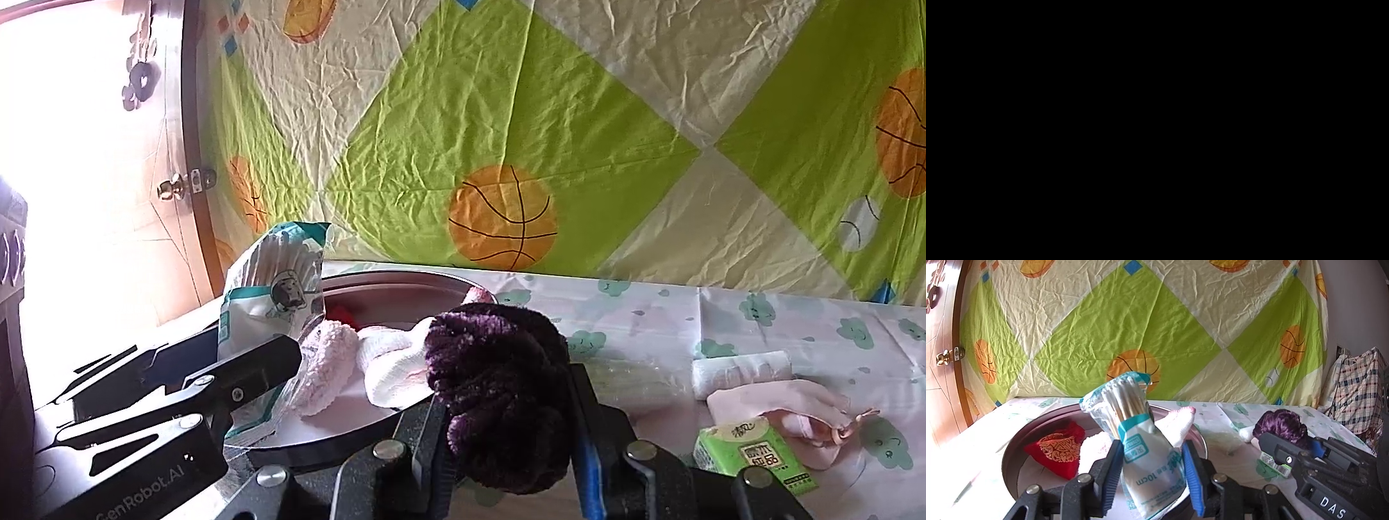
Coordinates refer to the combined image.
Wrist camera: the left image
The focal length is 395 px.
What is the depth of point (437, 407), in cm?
9.3
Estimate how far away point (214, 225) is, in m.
0.75
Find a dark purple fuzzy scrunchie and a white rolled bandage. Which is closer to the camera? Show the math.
Dark purple fuzzy scrunchie: at (501, 390), depth ≈ 8.7 cm
White rolled bandage: at (740, 373), depth ≈ 24.2 cm
Compare the depths: 8.7 < 24.2
Answer: dark purple fuzzy scrunchie
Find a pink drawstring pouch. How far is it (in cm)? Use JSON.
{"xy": [776, 412], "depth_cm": 19.3}
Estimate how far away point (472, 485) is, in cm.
20.7
